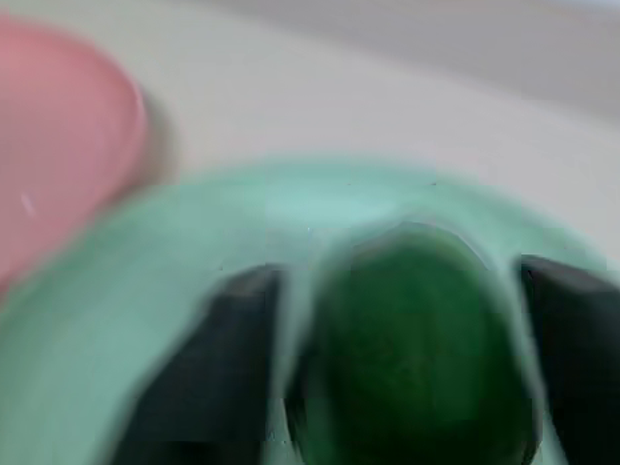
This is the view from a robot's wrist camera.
Input: Does the spot at pixel x=615, y=304 or the spot at pixel x=323, y=213 sit farther from the camera?
A: the spot at pixel x=323, y=213 B: the spot at pixel x=615, y=304
Output: A: the spot at pixel x=323, y=213
Input: Does the spot at pixel x=52, y=416 or the spot at pixel x=383, y=444 sit farther from the camera?
A: the spot at pixel x=383, y=444 B: the spot at pixel x=52, y=416
Output: B: the spot at pixel x=52, y=416
Input: Does the spot at pixel x=20, y=303 or the spot at pixel x=278, y=196 sit farther from the camera?
A: the spot at pixel x=278, y=196 B: the spot at pixel x=20, y=303
Output: A: the spot at pixel x=278, y=196
Input: The spot at pixel x=243, y=299 — depth?
A: 0.085 meters B: 0.041 meters
Output: A: 0.085 meters
Input: What's the distance between the spot at pixel x=323, y=213 and the spot at pixel x=383, y=444?
A: 0.207 meters B: 0.124 meters
Output: B: 0.124 meters
Input: Distance of the spot at pixel x=615, y=304 relative to the spot at pixel x=52, y=416?
A: 0.086 meters B: 0.134 meters C: 0.055 meters
Output: B: 0.134 meters
